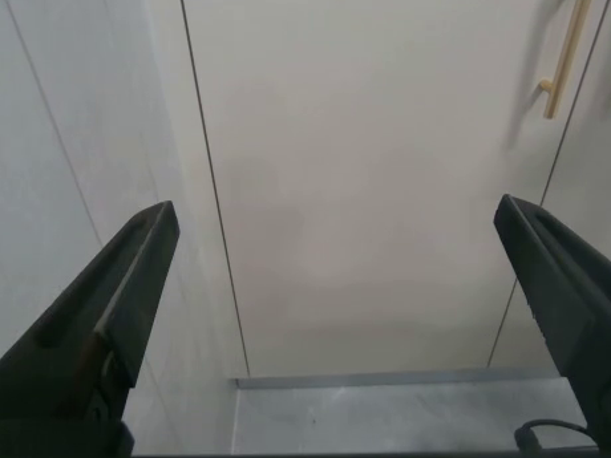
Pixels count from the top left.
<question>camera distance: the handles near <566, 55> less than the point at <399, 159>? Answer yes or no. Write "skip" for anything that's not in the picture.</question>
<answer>yes</answer>
